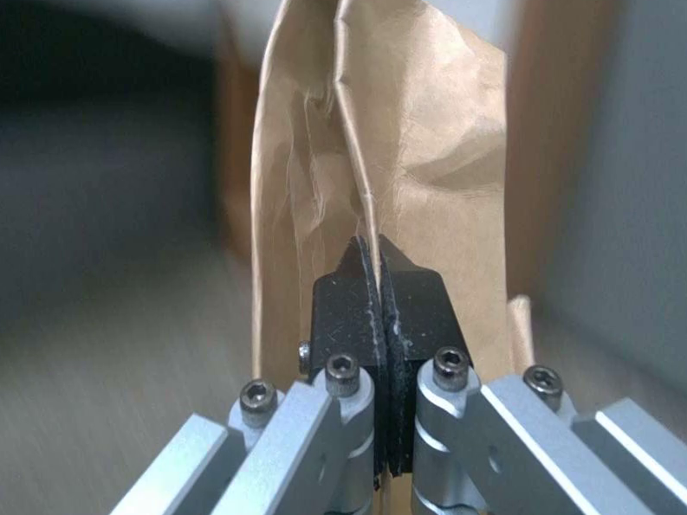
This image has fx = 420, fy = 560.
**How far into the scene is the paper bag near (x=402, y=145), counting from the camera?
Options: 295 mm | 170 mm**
170 mm

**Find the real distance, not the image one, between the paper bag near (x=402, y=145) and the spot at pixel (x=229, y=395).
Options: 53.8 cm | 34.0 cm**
34.0 cm

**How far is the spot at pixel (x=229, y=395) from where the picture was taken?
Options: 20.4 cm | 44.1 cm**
44.1 cm

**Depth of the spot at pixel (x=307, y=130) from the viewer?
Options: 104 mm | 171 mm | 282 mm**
171 mm

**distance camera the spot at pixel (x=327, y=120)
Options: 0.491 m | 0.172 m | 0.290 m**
0.172 m

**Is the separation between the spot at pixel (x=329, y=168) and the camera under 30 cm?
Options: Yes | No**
Yes

